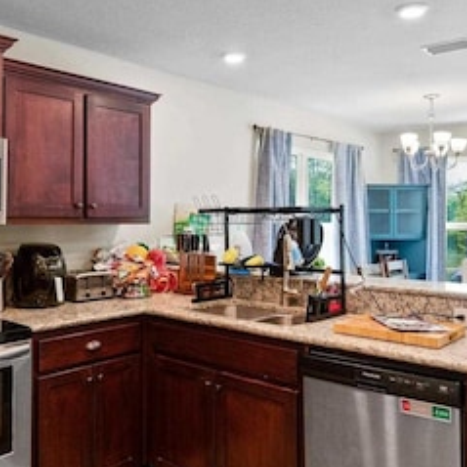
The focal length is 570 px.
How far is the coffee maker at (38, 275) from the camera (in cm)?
291.0
